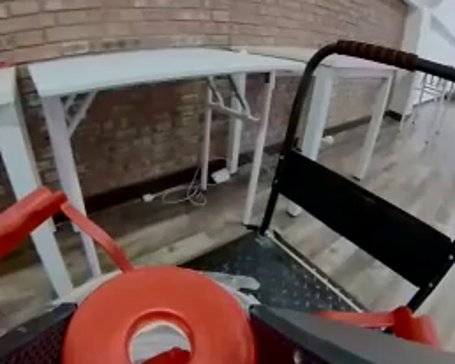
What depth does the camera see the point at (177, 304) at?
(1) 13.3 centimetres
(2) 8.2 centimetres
(2) 8.2 centimetres
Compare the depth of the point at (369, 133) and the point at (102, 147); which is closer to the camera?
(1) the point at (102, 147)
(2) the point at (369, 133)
(1) the point at (102, 147)
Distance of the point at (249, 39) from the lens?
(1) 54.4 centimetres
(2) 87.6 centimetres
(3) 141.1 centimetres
(3) 141.1 centimetres
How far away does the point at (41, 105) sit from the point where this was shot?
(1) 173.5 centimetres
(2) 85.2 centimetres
(2) 85.2 centimetres
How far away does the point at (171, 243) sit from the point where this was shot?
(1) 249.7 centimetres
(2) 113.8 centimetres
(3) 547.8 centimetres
(2) 113.8 centimetres
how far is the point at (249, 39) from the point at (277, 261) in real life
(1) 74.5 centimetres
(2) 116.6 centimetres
(2) 116.6 centimetres
